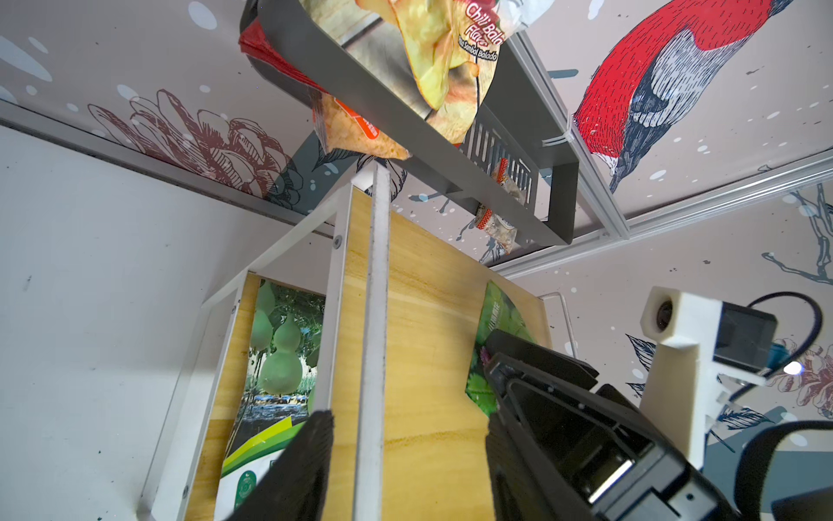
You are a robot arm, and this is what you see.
end effector lateral offset to the white side rail at column 376, row 314: 1.5cm left
the white side rail at column 376, row 314 forward separation from the jaw tips along the gripper's pointing direction: 4.1cm
